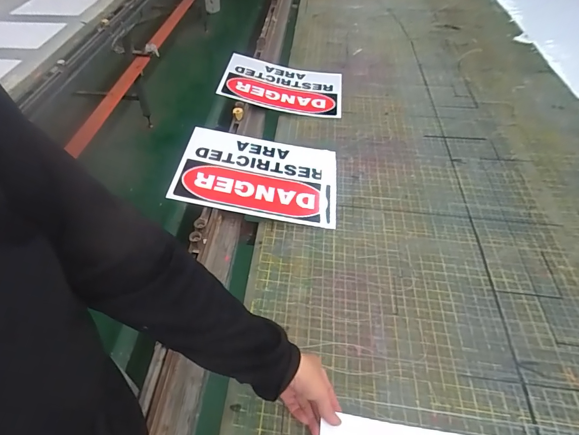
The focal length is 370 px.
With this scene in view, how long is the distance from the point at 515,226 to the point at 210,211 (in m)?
0.62

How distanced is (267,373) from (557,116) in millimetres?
1097

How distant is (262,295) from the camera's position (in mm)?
652

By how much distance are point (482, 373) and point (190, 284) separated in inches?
18.57

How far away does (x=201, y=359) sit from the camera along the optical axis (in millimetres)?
426

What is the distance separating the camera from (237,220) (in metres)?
0.76

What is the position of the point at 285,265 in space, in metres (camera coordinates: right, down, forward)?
(-0.010, 0.091, 0.697)

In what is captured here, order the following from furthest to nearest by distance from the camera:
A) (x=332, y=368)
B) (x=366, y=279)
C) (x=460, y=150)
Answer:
1. (x=460, y=150)
2. (x=366, y=279)
3. (x=332, y=368)

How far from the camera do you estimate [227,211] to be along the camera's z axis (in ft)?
2.49

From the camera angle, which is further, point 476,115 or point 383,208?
point 476,115

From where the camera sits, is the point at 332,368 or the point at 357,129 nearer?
the point at 332,368

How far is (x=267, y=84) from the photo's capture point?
1105mm

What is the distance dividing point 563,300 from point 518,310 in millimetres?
87

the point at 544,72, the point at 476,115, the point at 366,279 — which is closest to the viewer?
the point at 366,279

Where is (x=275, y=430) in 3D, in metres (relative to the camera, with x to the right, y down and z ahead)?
(-0.022, 0.297, 0.517)

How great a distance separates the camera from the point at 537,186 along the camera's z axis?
0.89 metres

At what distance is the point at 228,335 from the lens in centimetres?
41.4

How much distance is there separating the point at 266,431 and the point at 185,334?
22.5cm

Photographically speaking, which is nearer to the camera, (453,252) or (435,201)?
(453,252)

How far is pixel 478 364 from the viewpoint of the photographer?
0.60 m

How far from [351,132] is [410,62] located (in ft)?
1.62

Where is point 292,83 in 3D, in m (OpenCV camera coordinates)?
(0.004, -0.424, 1.155)

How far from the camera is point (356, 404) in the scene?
0.55 meters
